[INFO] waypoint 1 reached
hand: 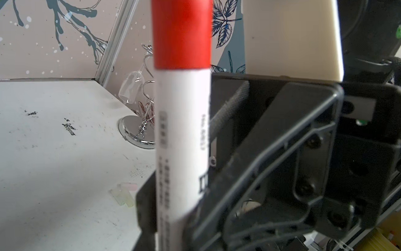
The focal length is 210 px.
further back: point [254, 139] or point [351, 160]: Point [351, 160].
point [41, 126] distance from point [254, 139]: 55.0 cm.
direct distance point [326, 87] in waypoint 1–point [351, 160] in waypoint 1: 3.7 cm.
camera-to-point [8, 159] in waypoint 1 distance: 35.3 cm.
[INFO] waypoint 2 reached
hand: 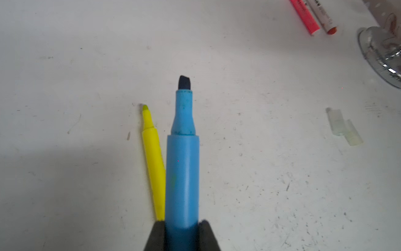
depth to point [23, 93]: 16.5 cm.
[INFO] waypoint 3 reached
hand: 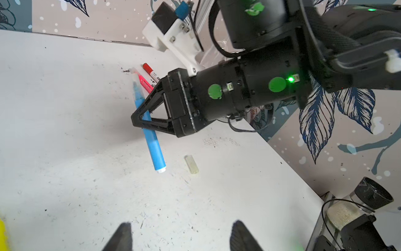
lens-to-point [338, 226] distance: 56.1 cm.
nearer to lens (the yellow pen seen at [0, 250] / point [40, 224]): The yellow pen seen at [0, 250].
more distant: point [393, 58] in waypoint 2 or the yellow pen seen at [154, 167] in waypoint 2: Point [393, 58] in waypoint 2.
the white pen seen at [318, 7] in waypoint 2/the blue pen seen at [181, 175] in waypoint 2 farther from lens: The white pen.
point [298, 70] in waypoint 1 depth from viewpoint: 11.2 cm.
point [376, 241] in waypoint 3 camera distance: 34.0 cm.
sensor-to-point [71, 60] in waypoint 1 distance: 69.7 cm.
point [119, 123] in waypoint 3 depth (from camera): 41.3 cm.
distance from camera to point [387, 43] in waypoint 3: 16.0 cm.
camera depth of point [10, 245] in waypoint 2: 13.3 cm.
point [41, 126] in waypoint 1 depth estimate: 45.8 cm.
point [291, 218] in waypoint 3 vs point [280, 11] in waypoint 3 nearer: Point [280, 11] in waypoint 3.
